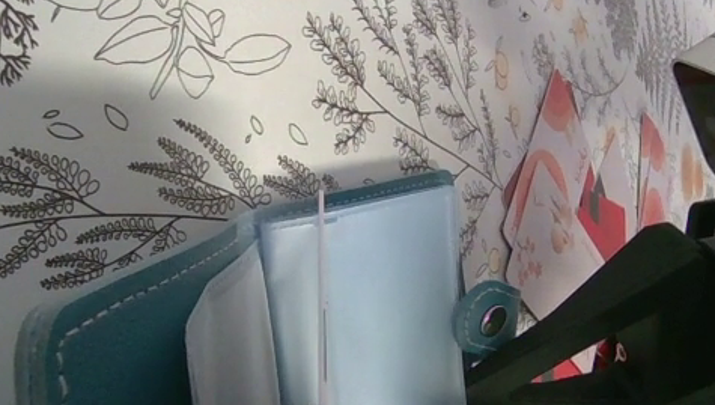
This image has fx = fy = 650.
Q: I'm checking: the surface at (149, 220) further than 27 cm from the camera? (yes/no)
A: no
